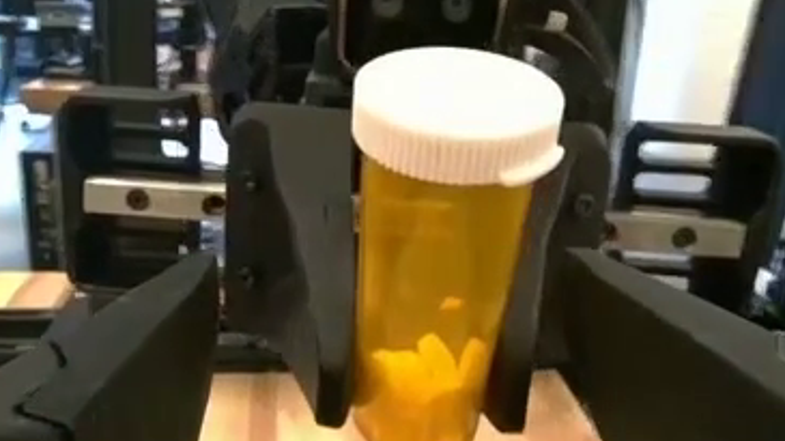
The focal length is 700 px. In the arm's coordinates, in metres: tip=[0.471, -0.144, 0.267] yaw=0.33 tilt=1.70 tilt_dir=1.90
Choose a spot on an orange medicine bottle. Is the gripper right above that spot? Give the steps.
Orange medicine bottle: pixel (457, 115)
Where the gripper would land: (381, 376)
Gap right in the image: about 0.004 m
Gap up in the image: about -0.022 m, ignoring height (the point only appears above the landing spot because of the viewpoint)
Image right, in the arm's axes = (cos(yaw), sin(yaw)) = (cos(0.33), sin(0.33)) = (0.946, 0.324)
Image up, in the arm's axes = (-sin(yaw), cos(yaw)) = (-0.324, 0.946)
Move = gap right * image right + gap up * image up = 0.004 * (0.946, 0.324) + (-0.022) * (-0.324, 0.946) = (0.011, -0.020) m
Target = tip + move = (0.471, -0.144) + (0.011, -0.020) = (0.482, -0.164) m
Length of the move = sqrt(0.011^2 + (-0.020)^2) = 0.023 m
Lined up (within 0.02 m)? 0.023 >= 0.02, so no
